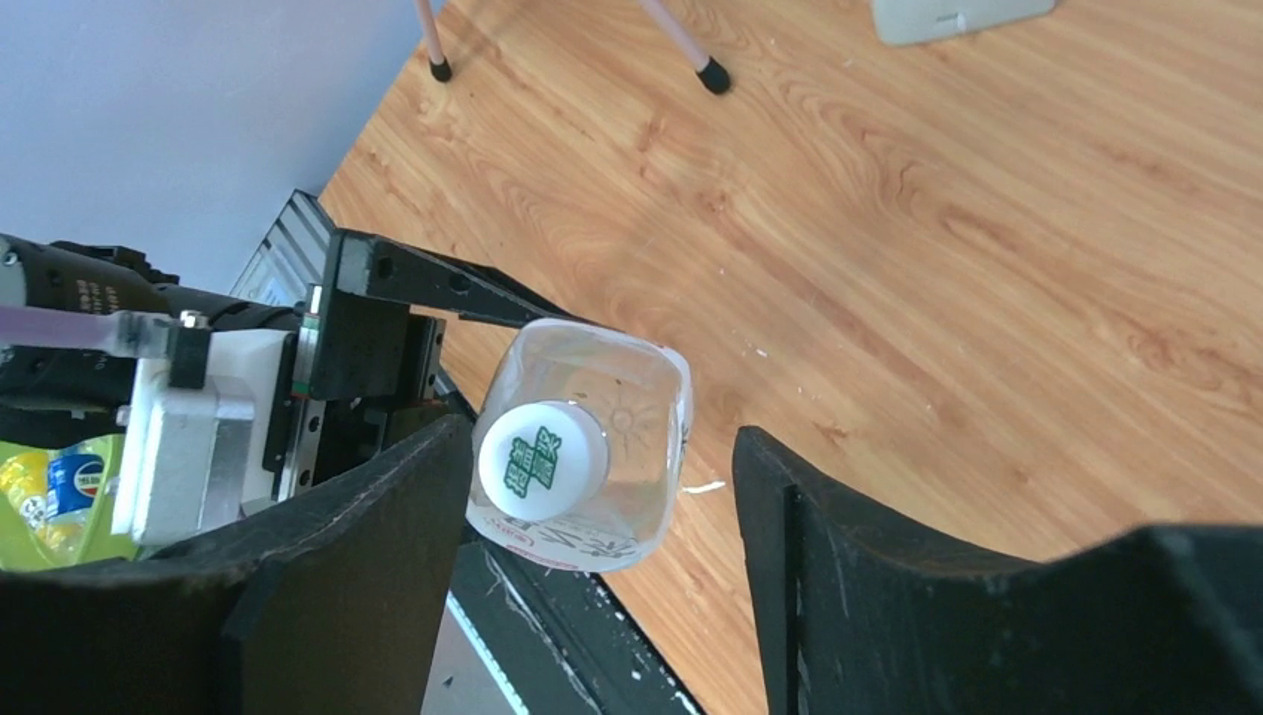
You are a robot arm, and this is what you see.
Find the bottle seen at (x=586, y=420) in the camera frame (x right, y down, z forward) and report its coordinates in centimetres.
(-1.0, 1.7, 16.1)
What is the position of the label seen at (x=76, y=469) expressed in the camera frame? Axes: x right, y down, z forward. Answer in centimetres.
(-70.2, 14.9, 81.0)
